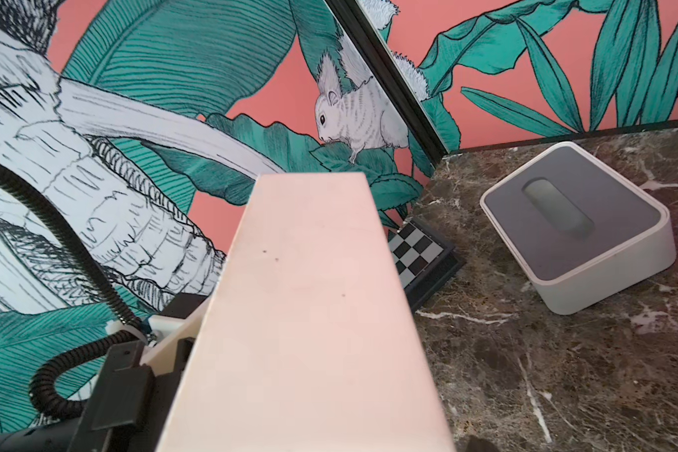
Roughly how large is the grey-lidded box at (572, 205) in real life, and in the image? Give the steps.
Actual size ≈ 18.0 cm
Edges: (539, 155), (626, 287)
Size in pixels = √((626 - 539)² + (287 - 155)²) = 158 px
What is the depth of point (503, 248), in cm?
46.6
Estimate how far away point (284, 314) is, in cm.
8.6
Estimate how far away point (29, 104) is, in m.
0.396
